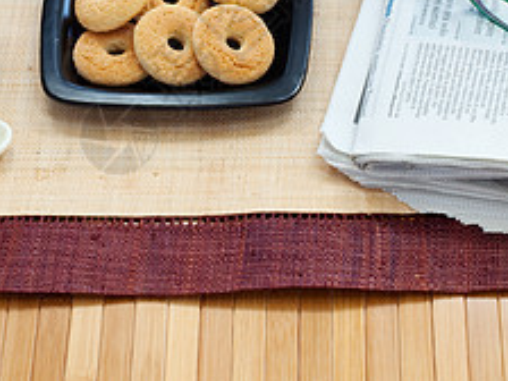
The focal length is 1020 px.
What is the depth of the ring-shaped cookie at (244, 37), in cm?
65.5
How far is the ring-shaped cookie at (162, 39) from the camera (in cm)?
65.7
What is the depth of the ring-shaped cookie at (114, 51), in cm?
66.3
